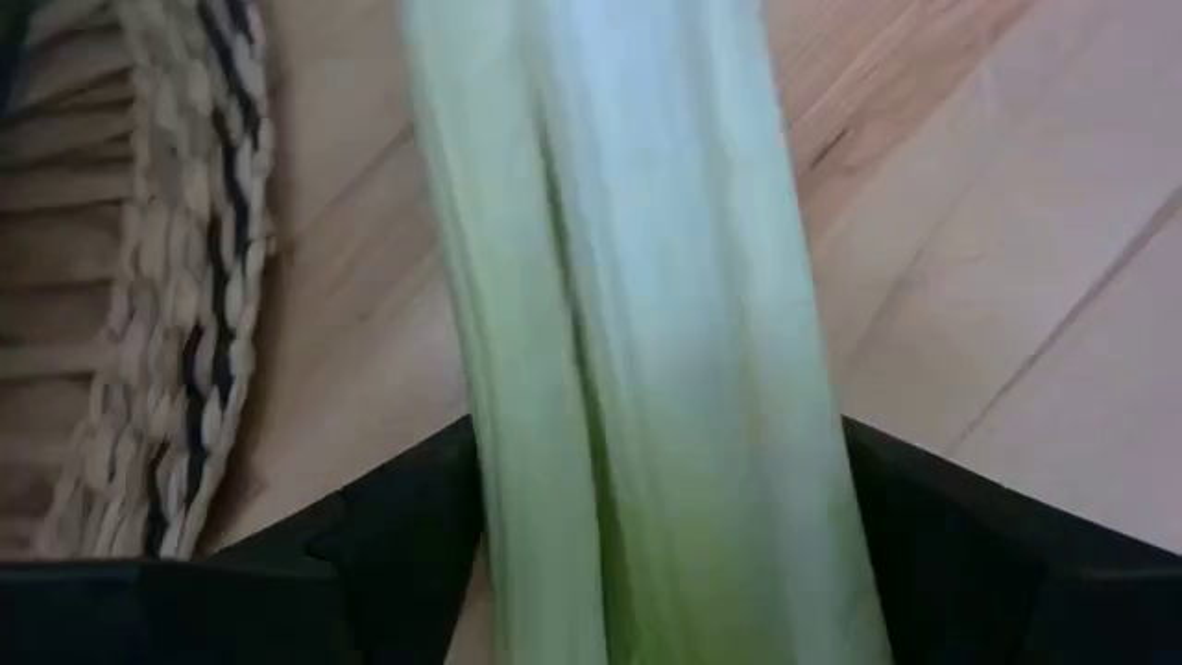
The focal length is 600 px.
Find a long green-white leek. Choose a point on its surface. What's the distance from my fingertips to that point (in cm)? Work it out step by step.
Where the fingertips would meet: pixel (652, 443), depth ≈ 11.0 cm
Long green-white leek: pixel (678, 544), depth ≈ 8.1 cm
Ahead = object depth − fingertip depth = 8.1 − 11.0 = -2.9 cm
Right of the fingertips ≈ 0.1 cm
Down from the fingertips ≈ 0.9 cm
Distance = √(ahead² + right² + down²) = √((-2.9)² + 0.1² + 0.9²) = 3.0 cm
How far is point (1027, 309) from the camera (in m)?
0.110
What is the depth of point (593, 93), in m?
0.085
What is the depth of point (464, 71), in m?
0.091
